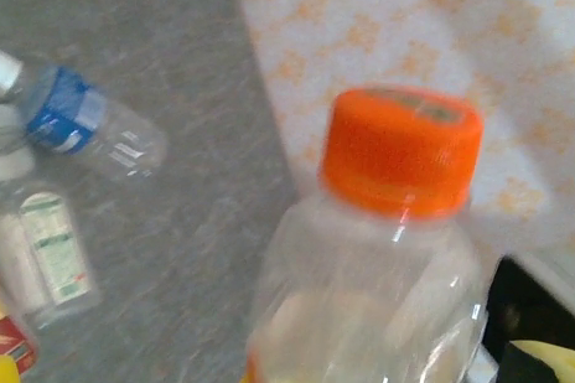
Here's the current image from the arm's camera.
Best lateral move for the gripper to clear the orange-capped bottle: left.
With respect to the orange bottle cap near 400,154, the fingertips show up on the left side of the frame.
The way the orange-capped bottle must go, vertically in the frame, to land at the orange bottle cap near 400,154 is up.
